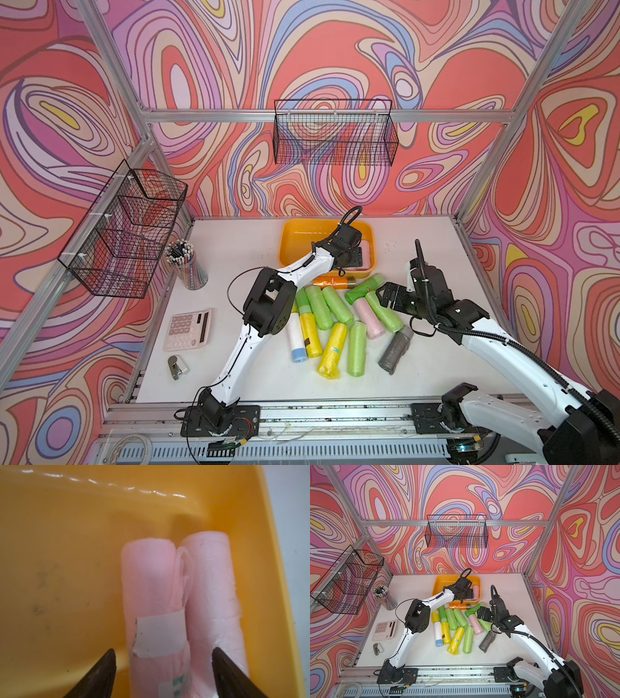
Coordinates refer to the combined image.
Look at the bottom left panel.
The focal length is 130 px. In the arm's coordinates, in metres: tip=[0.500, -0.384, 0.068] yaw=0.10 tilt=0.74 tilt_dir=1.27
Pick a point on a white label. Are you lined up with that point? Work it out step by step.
White label: at (160, 634)
Where the gripper would land if lowered vertically: (162, 656)
Gap right in the picture ≈ -0.006 m
Gap up in the picture ≈ 0.017 m
Picture right, in the arm's axes = (cos(yaw), sin(yaw)) = (cos(0.10), sin(0.10)) = (0.995, 0.100)
Picture up, in the arm's axes = (-sin(yaw), cos(yaw)) = (-0.100, 0.995)
Move = gap right · picture right + gap up · picture up = -0.006 · (0.995, 0.100) + 0.017 · (-0.100, 0.995) = (-0.008, 0.016) m
Target = tip + move = (0.500, -0.384) + (-0.008, 0.016) = (0.492, -0.368) m
Distance to move = √((-0.008)² + 0.016²) = 0.018 m
Lined up (within 0.02 m)? 0.018 < 0.02, so yes
